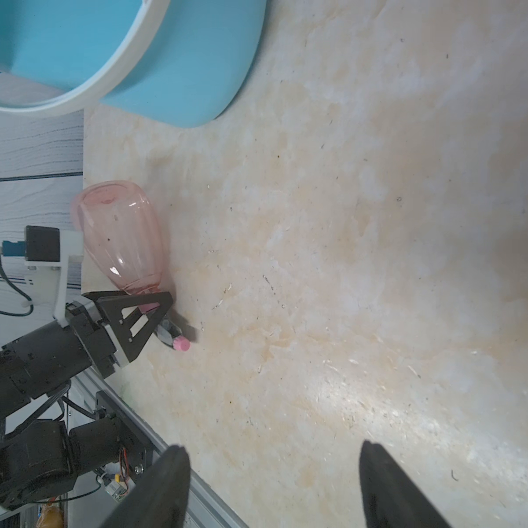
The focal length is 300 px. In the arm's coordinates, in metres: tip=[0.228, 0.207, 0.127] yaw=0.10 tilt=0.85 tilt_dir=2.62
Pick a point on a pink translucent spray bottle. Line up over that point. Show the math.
Pink translucent spray bottle: at (126, 261)
Spot straight below the gripper: (405, 370)
Gap right in the image ~ -0.268 m
Gap up in the image ~ 0.067 m
Image right, in the arm's axes = (cos(yaw), sin(yaw)) = (cos(0.10), sin(0.10)) = (0.995, 0.100)
Image up, in the arm's axes = (-sin(yaw), cos(yaw)) = (-0.100, 0.995)
Move = gap right * image right + gap up * image up = -0.268 * (0.995, 0.100) + 0.067 * (-0.100, 0.995) = (-0.273, 0.040) m
Target = tip + move = (0.228, 0.207) + (-0.273, 0.040) = (-0.045, 0.247) m
Length of the move = sqrt((-0.273)**2 + 0.040**2) = 0.276 m
Lined up to begin with (within 0.02 m)? 0.276 >= 0.02, so no
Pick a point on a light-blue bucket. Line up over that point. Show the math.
Light-blue bucket: at (162, 57)
Spot straight below the gripper: (405, 370)
Gap right in the image ~ -0.125 m
Gap up in the image ~ 0.186 m
Image right, in the arm's axes = (cos(yaw), sin(yaw)) = (cos(0.10), sin(0.10)) = (0.995, 0.100)
Image up, in the arm's axes = (-sin(yaw), cos(yaw)) = (-0.100, 0.995)
Move = gap right * image right + gap up * image up = -0.125 * (0.995, 0.100) + 0.186 * (-0.100, 0.995) = (-0.143, 0.173) m
Target = tip + move = (0.228, 0.207) + (-0.143, 0.173) = (0.085, 0.380) m
Length of the move = sqrt((-0.143)**2 + 0.173**2) = 0.224 m
Lined up to begin with (within 0.02 m)? 0.224 >= 0.02, so no
